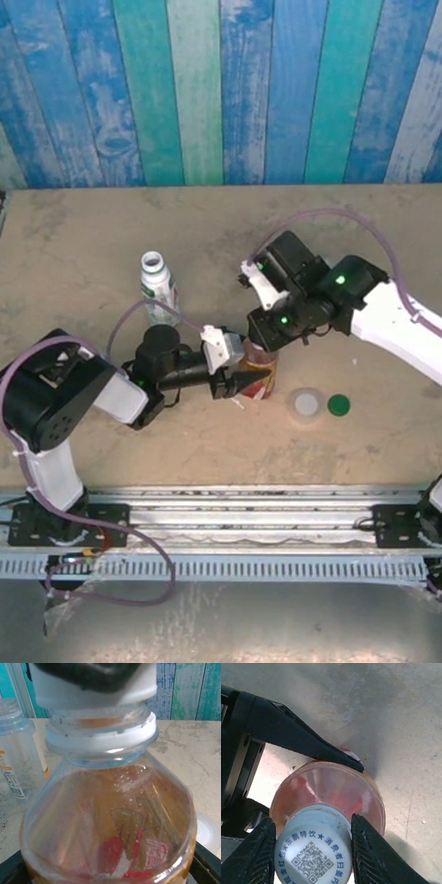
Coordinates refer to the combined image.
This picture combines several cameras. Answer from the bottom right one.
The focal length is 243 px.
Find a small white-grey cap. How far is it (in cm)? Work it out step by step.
Position in the image: (313, 864)
Opposite edges: (274, 850), (350, 850)
Size in pixels = 350 - 274 = 76 px
Physical size ≈ 2.8 cm
Depth = focal length · physical size / size in pixels = 243 · 2.8 / 76 = 9.0 cm
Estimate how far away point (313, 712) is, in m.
0.276
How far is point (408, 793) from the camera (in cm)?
25.8
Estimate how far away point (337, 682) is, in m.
0.271
